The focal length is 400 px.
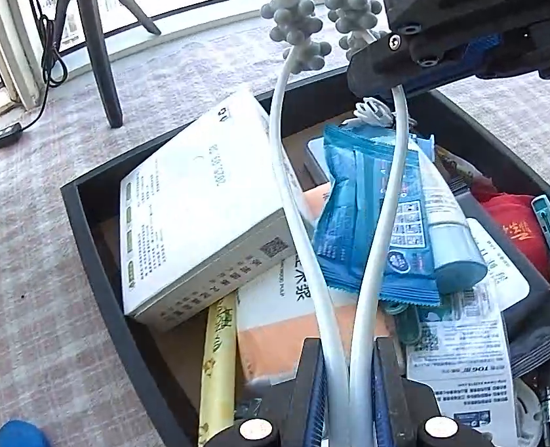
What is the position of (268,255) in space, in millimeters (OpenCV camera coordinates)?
(-4, 17, 214)

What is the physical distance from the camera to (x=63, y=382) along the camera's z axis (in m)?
0.239

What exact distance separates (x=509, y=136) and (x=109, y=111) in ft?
1.359

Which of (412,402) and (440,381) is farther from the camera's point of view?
(440,381)

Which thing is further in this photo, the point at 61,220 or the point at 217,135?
the point at 61,220

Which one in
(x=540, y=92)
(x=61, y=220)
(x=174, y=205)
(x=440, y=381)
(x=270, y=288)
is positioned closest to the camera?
(x=440, y=381)

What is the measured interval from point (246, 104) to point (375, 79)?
131mm

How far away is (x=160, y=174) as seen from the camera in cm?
26.7

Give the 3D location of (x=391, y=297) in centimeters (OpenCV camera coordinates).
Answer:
(5.4, 3.4, 17.9)

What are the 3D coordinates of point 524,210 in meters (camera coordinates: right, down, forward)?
(0.181, -0.012, 0.255)

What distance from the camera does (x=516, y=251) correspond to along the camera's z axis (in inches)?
8.64

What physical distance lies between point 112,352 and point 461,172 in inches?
11.34

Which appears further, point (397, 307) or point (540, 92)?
point (540, 92)

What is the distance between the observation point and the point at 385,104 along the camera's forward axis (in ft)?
1.006

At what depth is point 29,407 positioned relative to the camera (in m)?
0.227

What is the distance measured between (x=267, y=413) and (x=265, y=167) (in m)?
0.150

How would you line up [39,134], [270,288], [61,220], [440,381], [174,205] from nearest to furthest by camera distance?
[440,381]
[270,288]
[174,205]
[61,220]
[39,134]

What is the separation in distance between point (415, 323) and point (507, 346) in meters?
0.052

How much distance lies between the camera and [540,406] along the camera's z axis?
17.0 cm

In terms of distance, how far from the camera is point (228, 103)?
0.877 ft

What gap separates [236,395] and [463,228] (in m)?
0.156

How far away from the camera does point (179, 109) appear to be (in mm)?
395

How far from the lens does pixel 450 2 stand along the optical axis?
7.2 centimetres
